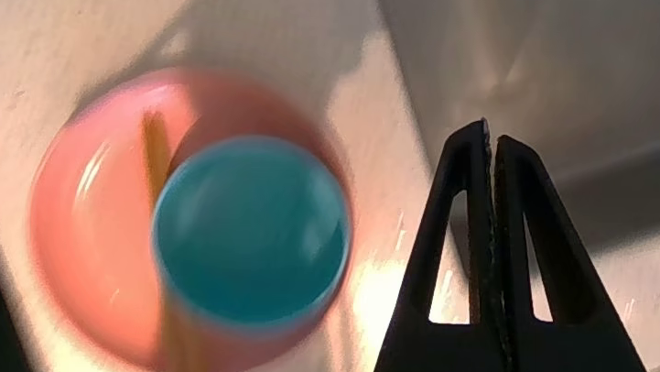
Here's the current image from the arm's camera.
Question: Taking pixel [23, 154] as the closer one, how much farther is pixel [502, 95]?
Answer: Approx. 233 millimeters

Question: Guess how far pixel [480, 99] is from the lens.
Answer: Approx. 602 millimeters

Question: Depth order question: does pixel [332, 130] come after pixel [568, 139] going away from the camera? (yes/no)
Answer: No

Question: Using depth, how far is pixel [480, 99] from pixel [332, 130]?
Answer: Approx. 274 millimeters

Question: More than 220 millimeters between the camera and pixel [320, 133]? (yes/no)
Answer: Yes

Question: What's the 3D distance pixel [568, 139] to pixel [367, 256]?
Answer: Approx. 329 millimeters

